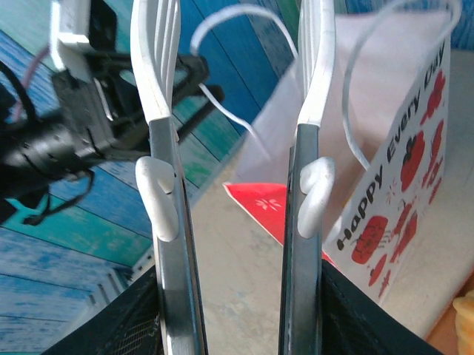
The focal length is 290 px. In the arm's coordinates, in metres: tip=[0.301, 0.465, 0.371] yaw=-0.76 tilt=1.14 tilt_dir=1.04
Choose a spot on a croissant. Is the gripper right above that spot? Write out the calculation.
Croissant: pixel (463, 342)
Spot straight below the gripper: (241, 274)
Gap right in the image ≈ 0.090 m
Gap up in the image ≈ 0.000 m
Image right, in the arm's axes = (cos(yaw), sin(yaw)) = (cos(-0.76), sin(-0.76)) = (0.725, -0.689)
Image up, in the arm's axes = (-sin(yaw), cos(yaw)) = (0.689, 0.725)
Move = gap right × image right + gap up × image up = 0.090 × (0.725, -0.689) + 0.000 × (0.689, 0.725) = (0.065, -0.062) m
Goal = tip + move = (0.301, 0.465) + (0.065, -0.062) = (0.366, 0.403) m
Distance to move = √(0.065² + (-0.062)²) = 0.090 m
Lined up (within 0.02 m)? 0.090 ≥ 0.02, so no
